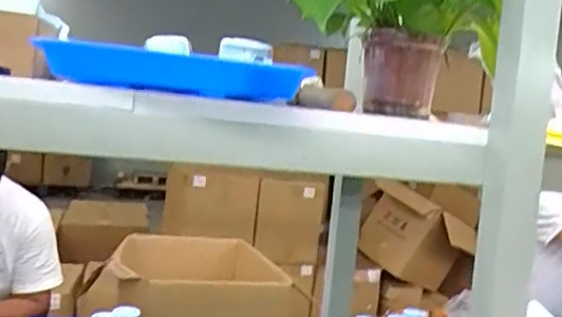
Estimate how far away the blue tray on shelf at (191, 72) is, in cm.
53.7
